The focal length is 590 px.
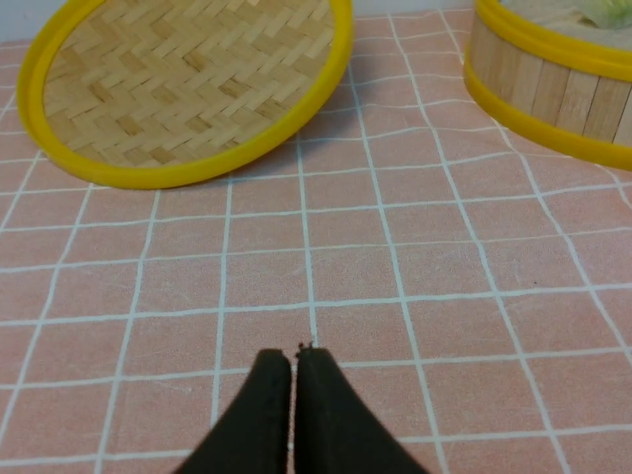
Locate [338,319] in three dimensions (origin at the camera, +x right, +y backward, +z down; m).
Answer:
(0.011, -0.292, 0.041)

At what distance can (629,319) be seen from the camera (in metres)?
0.289

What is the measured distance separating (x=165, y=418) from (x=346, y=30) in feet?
0.910

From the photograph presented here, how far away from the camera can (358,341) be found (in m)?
0.282

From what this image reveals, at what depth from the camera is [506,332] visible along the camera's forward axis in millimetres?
284

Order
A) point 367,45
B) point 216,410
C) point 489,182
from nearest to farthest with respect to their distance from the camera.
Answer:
point 216,410 → point 489,182 → point 367,45

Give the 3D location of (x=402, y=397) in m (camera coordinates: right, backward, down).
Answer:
(0.037, -0.259, 0.069)

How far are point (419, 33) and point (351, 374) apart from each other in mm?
353

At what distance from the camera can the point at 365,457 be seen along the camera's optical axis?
0.256 feet

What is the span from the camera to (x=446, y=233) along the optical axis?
335mm

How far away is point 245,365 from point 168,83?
0.235m

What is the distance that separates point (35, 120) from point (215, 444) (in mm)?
393

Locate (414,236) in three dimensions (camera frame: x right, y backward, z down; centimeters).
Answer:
(5.5, -33.4, 0.0)

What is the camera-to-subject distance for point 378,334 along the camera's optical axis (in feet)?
0.933

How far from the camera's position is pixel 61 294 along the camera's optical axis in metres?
0.311

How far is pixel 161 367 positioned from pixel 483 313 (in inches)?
6.14

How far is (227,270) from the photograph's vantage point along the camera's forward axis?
0.319 m

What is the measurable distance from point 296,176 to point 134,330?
0.145m

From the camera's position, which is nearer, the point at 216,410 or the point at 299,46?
the point at 216,410

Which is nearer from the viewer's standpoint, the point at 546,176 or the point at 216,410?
the point at 216,410

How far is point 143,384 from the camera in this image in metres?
0.268

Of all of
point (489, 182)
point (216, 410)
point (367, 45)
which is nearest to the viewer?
point (216, 410)
